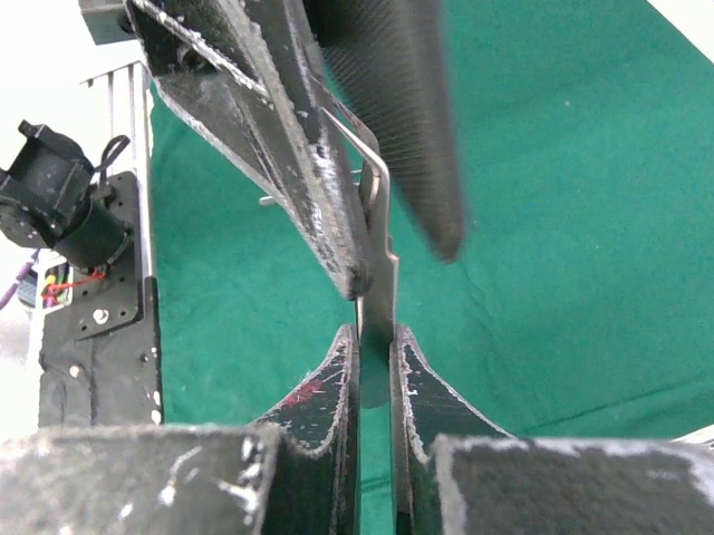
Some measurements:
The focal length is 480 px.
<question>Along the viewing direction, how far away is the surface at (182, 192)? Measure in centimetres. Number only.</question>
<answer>54.4</answer>
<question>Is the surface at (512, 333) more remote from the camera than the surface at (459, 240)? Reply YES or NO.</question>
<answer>YES</answer>
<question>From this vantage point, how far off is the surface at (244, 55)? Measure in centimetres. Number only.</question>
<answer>8.6</answer>
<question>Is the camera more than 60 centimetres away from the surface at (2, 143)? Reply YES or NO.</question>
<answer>NO</answer>
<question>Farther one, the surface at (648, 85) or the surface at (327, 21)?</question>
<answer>surface at (648, 85)</answer>
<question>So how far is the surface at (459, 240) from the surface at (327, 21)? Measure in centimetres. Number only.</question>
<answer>6.0</answer>
